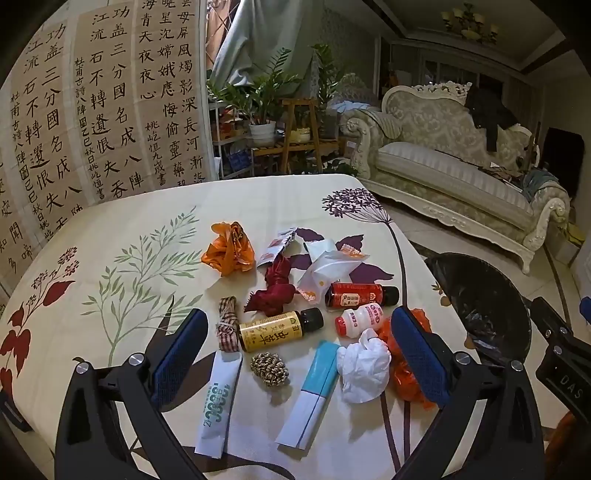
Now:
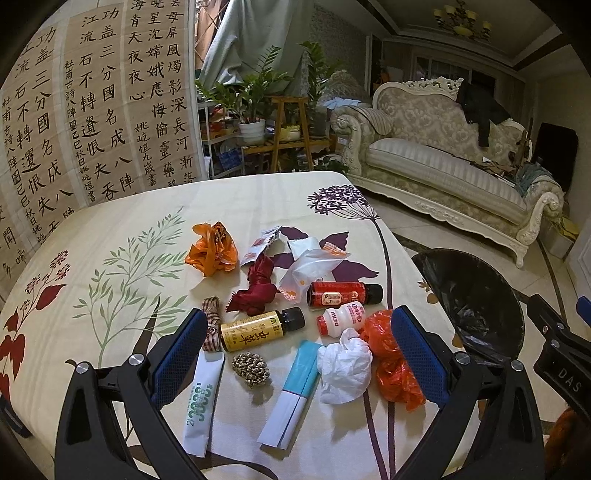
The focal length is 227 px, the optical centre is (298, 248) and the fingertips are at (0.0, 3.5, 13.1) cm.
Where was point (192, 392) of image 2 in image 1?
[209, 392]
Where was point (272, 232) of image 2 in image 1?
[288, 233]
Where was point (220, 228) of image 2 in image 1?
[237, 227]
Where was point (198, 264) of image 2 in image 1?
[215, 263]
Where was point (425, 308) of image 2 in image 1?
[438, 311]
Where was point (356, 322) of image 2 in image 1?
[374, 323]
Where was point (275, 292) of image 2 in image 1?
[293, 293]
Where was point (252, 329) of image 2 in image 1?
[271, 329]
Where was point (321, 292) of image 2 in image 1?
[340, 293]
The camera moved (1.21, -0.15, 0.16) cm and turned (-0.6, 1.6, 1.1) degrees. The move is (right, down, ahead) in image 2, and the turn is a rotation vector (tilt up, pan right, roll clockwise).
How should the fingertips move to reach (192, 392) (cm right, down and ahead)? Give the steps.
Same point in image 1: (209, 392)
Lens distortion: too large to triangulate
Depth by eye ≈ 13.3 cm
Right of the camera ≈ -8.0 cm
Down from the camera ≈ 11.0 cm
Offset = (right, down, depth) − fingertips = (-8.0, 11.0, 13.3) − (0.0, 3.5, 13.1) = (-8.0, 7.5, 0.2) cm
If I closed now, would that point be between the fingertips? no
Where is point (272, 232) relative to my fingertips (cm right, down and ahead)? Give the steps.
Same point in image 1: (288, 233)
Lens distortion: small
With the camera's turn undone = (288, 233) rotated by (0.6, -1.6, -1.1) degrees = (281, 231)
Parallax in x = 281 − 272 = 9 px, too small to triangulate
Depth by eye ≈ 27.0 cm
Right of the camera = (x − centre x) × depth ÷ focal length = (272 − 298) × 27.0 ÷ 227 = -3.1 cm
Down from the camera = (y − centre y) × depth ÷ focal length = (232 − 248) × 27.0 ÷ 227 = -1.9 cm
Offset = (right, down, depth) − fingertips = (-3.1, -1.9, 27.0) − (0.0, 3.5, 13.1) = (-3.1, -5.4, 13.9) cm
If I closed now, would that point be between the fingertips? no
